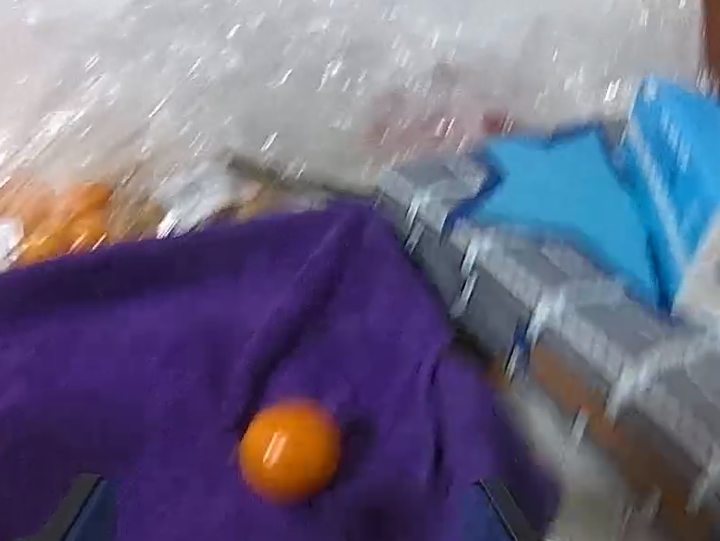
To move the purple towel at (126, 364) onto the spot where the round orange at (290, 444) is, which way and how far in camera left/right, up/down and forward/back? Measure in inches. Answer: Right 3.2 in, down 0.9 in, back 3.3 in
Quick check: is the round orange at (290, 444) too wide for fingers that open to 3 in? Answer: No
